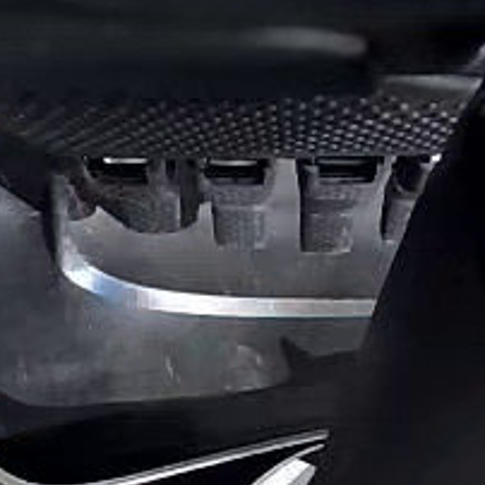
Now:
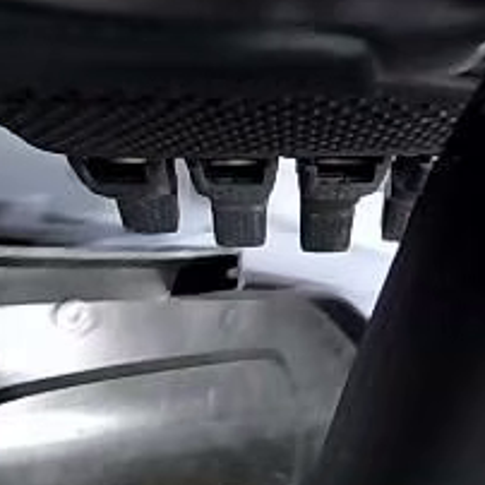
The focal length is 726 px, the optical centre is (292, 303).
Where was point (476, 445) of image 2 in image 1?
on the gripper
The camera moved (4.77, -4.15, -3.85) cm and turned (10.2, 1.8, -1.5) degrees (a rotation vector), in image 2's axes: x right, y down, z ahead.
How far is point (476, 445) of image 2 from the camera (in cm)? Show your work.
In image 1: it moves with the camera, so can't triangulate
Estimated depth ≈ 7.4 cm
